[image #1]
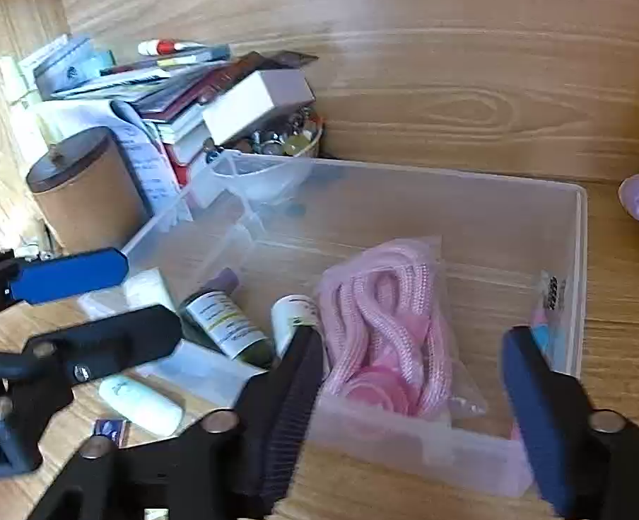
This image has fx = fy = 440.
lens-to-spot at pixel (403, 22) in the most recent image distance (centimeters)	31
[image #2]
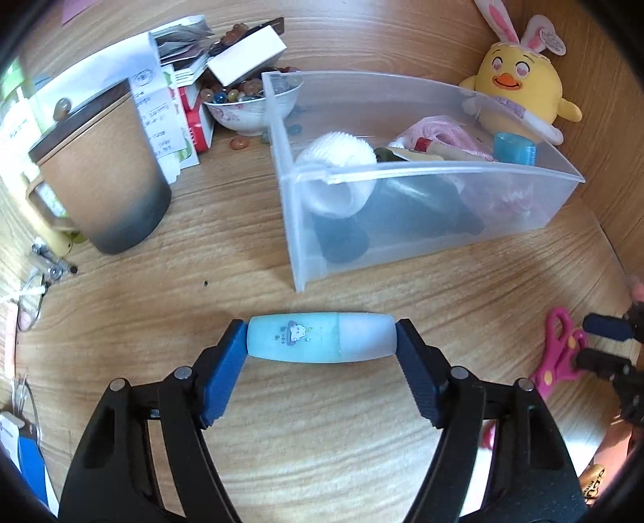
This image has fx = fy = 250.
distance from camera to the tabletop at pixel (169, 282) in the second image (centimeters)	14
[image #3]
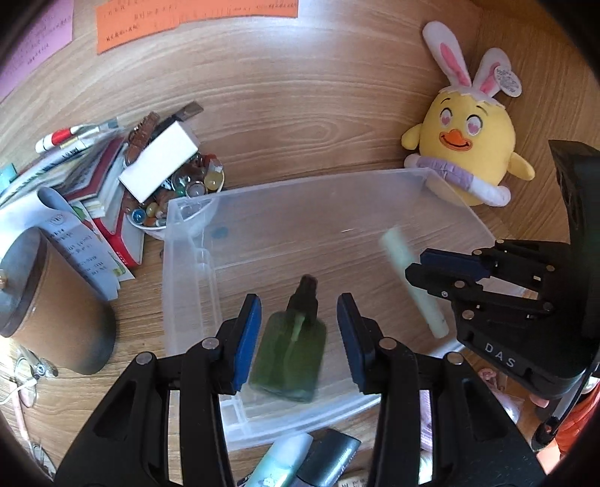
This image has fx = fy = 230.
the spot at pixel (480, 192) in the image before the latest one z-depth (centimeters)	10
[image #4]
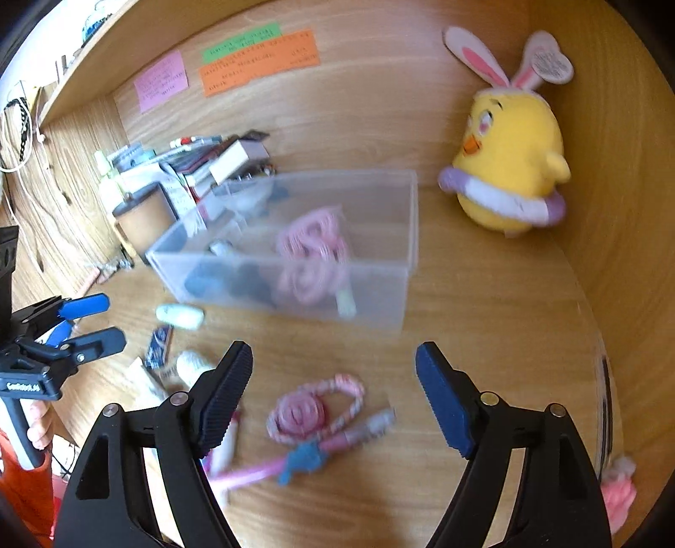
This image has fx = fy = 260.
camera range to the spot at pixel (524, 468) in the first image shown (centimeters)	14
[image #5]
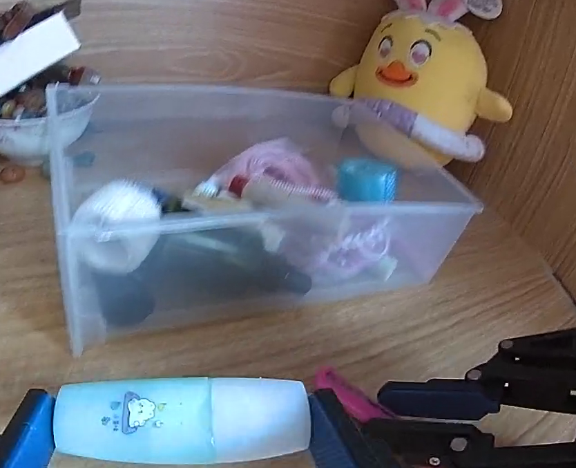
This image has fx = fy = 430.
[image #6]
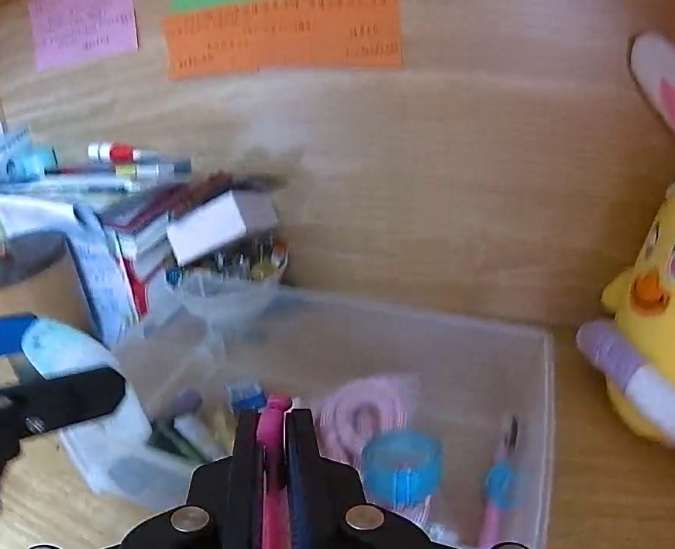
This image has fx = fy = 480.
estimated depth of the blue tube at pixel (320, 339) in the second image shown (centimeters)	11
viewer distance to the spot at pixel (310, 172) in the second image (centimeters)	7
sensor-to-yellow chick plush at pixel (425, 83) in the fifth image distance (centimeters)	39
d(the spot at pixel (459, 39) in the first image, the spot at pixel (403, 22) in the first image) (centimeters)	5
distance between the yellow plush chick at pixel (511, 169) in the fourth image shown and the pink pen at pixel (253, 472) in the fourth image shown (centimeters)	32
